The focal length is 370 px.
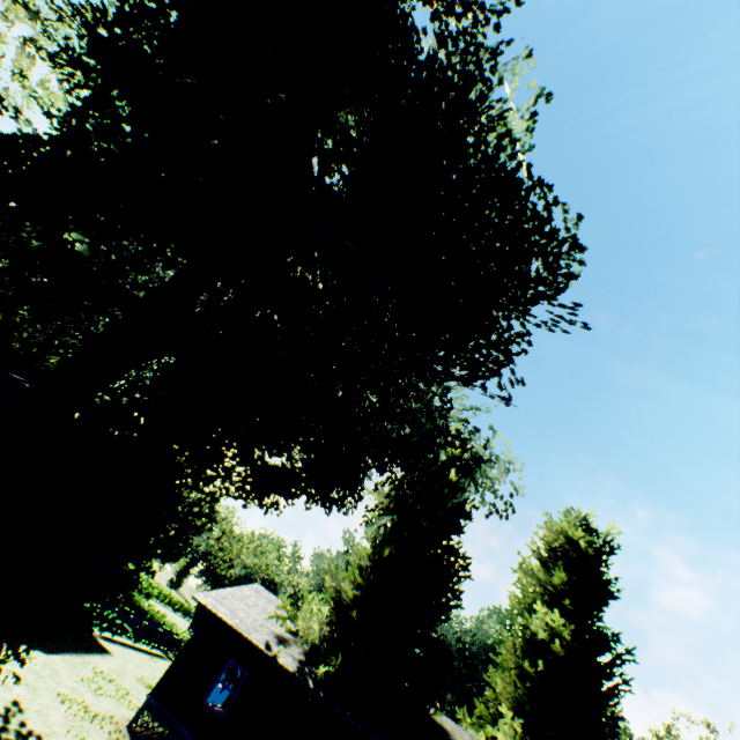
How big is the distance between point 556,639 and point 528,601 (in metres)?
5.63

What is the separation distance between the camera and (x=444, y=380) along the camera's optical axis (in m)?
13.8

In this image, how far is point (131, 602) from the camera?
3491 centimetres

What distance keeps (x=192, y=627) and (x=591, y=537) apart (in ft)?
201

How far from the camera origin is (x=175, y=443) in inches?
282

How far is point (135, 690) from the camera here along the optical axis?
18656mm

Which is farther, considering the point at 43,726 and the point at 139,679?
the point at 139,679

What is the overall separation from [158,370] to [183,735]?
16041 mm

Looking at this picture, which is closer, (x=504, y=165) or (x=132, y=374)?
(x=504, y=165)

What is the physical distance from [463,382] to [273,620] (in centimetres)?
1540

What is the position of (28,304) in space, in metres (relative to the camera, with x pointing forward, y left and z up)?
(17.41, 16.07, 3.07)

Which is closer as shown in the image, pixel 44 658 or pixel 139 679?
pixel 44 658

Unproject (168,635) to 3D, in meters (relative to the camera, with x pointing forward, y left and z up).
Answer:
(31.28, 17.06, -22.43)

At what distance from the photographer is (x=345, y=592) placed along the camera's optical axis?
1897cm

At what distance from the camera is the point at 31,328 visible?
45250 millimetres

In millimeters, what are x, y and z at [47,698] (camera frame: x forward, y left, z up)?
(12234, 10648, -10877)

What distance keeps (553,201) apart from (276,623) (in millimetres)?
22041

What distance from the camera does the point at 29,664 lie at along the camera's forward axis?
13.5 metres

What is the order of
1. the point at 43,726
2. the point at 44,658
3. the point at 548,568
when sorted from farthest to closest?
the point at 548,568 → the point at 44,658 → the point at 43,726

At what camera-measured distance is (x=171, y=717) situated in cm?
1447

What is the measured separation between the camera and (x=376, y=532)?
22.9 m

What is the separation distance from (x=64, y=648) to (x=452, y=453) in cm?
2244

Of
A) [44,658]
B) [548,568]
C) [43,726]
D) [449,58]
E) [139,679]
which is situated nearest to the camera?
[449,58]
